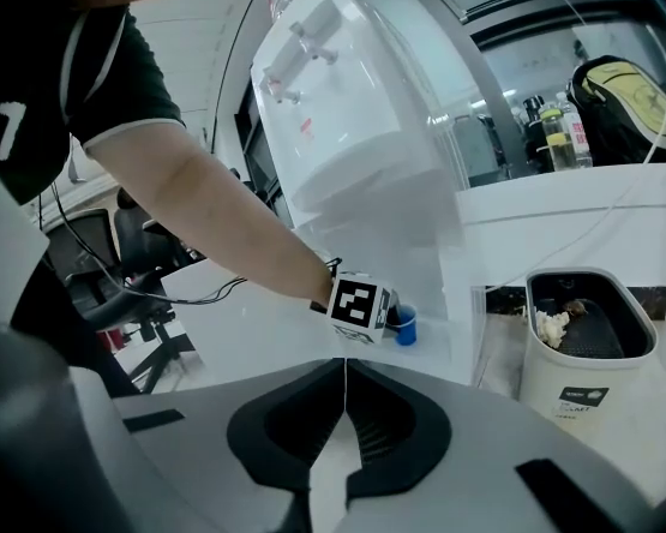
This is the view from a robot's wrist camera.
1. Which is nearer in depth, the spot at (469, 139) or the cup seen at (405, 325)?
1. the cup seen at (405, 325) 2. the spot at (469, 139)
1. the cup seen at (405, 325)
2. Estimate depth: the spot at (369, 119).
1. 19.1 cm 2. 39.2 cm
1. 19.1 cm
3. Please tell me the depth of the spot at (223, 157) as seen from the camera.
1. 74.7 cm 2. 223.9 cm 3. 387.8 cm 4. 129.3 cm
2. 223.9 cm
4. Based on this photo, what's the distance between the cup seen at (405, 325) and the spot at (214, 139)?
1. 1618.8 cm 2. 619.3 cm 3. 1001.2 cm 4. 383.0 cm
4. 383.0 cm
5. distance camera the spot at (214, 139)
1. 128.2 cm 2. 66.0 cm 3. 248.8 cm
3. 248.8 cm
